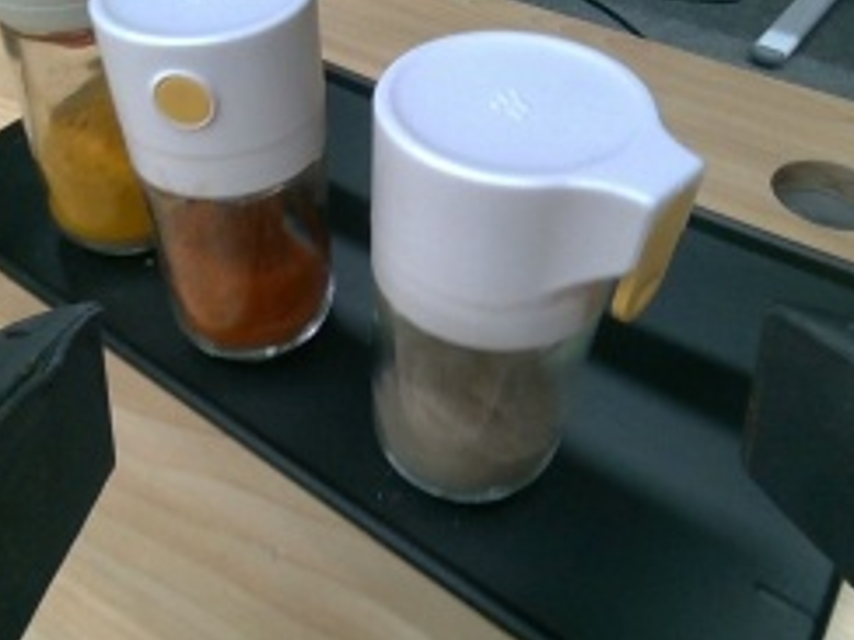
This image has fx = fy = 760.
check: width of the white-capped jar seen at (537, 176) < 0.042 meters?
no
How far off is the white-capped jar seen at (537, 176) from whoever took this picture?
142 millimeters
